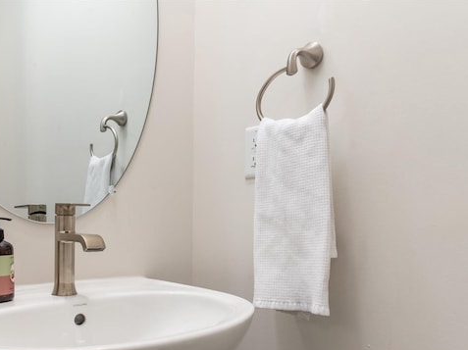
The range from the camera to the white hand towel at (292, 215) is 110 centimeters.
Edge to edge, the white hand towel at (292, 215) spans 16 centimeters.
Physically, the white hand towel at (292, 215) is about 39 centimeters in length.
Based on the photo, the length of the chrome faucet at (69, 247) is estimated at 20 centimeters.
